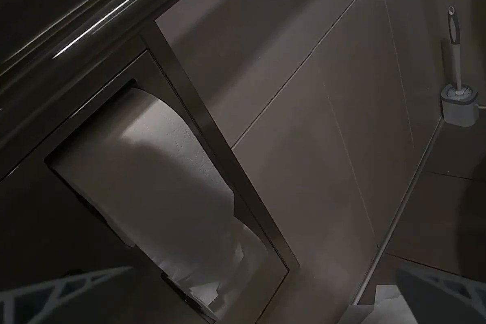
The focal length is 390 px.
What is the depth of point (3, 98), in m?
0.27
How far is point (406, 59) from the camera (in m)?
0.98
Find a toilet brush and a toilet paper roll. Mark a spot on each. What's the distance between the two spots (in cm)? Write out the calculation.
Toilet brush: pixel (460, 106), depth: about 121.4 cm
Toilet paper roll: pixel (135, 160), depth: about 37.9 cm
Difference in the image plane: about 77.2 cm
Depth difference = 121.4 - 37.9 = 83.5 cm
Total distance = sqrt(difference in the image plane^2 + depth difference^2) = sqrt(77.2^2 + 83.5^2) = 113.7 cm
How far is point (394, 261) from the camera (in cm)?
101.8
